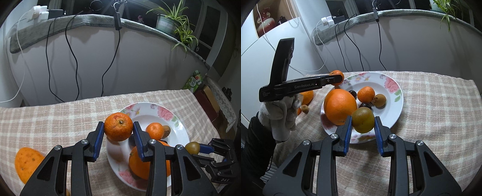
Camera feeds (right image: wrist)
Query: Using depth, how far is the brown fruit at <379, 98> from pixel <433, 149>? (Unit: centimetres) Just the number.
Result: 14.3
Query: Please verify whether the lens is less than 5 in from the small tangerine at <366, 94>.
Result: No.
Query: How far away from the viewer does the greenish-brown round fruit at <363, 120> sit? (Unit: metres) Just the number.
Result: 0.105
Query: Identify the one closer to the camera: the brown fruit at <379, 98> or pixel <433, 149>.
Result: pixel <433, 149>
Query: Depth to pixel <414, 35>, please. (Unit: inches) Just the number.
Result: 11.1
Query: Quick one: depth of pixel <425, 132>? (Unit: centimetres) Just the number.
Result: 12.7
